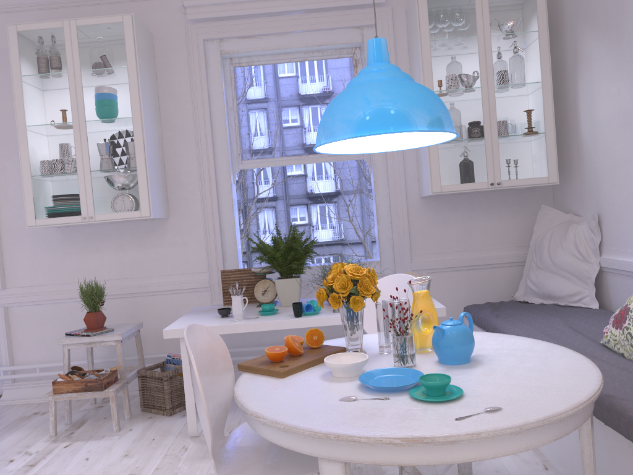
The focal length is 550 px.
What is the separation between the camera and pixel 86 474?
8.73 ft

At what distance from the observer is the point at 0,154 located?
3.92 metres

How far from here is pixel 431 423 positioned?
1314 millimetres

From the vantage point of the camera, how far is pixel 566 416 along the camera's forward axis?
4.32ft

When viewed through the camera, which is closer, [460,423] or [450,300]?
[460,423]

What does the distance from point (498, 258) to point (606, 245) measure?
79 cm

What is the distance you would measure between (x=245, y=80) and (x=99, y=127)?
43.7 inches

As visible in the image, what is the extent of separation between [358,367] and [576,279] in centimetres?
218

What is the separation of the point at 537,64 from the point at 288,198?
4.21 metres

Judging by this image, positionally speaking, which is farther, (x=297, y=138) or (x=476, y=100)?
(x=297, y=138)

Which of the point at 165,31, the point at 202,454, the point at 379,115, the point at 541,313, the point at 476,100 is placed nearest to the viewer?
the point at 379,115

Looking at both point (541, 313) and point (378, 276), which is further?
point (378, 276)

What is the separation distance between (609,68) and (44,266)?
3.86 meters

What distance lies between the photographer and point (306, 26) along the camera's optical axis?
3.87m

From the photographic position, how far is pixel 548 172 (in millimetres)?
3492

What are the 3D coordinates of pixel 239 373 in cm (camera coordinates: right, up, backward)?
(-55, -98, -395)

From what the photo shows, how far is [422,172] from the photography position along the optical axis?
373cm

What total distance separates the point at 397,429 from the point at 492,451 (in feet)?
0.73

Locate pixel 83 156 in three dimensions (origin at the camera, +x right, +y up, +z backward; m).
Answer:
(-1.50, 0.52, -3.52)

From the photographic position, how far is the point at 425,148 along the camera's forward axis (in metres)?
3.55

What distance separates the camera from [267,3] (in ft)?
12.4

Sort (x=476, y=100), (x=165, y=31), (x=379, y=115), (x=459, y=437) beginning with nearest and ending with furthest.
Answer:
1. (x=459, y=437)
2. (x=379, y=115)
3. (x=476, y=100)
4. (x=165, y=31)

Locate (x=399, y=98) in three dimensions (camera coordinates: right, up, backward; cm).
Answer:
(29, 49, -192)
